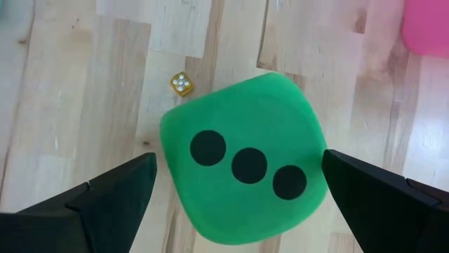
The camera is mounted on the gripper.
In the camera view, is neither 'the gripper is left of the tiny yellow die at (x=181, y=83)' nor 'the tiny yellow die at (x=181, y=83) is right of the gripper' false? -> no
From the camera's point of view, which way should the gripper move to get away from the tiny yellow die at (x=181, y=83), left or right? -> right
